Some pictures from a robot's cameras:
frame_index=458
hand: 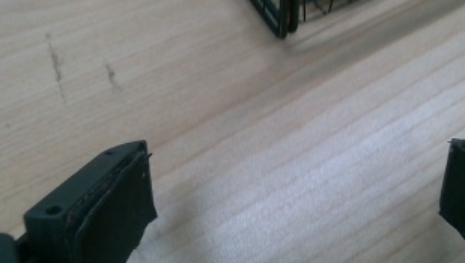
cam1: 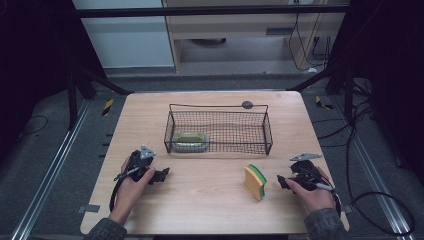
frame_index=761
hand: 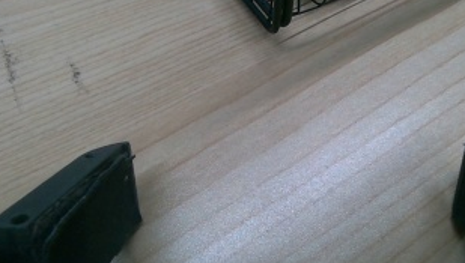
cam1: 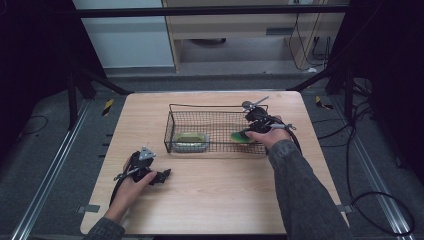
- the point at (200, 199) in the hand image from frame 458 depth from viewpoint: 116 millimetres
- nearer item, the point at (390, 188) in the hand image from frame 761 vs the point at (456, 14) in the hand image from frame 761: The point at (390, 188) in the hand image from frame 761
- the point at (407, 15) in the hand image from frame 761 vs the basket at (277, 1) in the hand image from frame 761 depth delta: 21 millimetres
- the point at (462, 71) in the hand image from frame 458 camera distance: 122 millimetres
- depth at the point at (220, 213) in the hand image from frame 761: 97 millimetres
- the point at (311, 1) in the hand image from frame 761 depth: 132 millimetres
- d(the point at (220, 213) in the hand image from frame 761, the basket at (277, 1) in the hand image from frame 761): 70 millimetres
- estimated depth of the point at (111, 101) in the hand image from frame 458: 138 millimetres
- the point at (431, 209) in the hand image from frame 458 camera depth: 103 millimetres
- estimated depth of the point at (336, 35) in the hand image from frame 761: 124 millimetres
